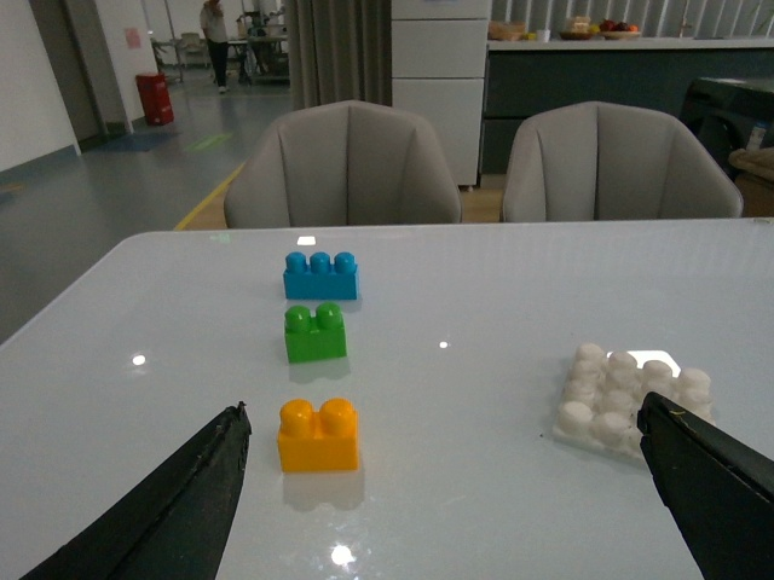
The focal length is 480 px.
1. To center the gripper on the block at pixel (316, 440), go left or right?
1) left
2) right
1
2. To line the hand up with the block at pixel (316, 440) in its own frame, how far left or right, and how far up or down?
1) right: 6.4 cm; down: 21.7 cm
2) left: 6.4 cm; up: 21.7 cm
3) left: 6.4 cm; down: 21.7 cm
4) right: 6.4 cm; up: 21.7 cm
3
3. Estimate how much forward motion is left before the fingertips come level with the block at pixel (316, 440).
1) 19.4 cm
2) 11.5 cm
1
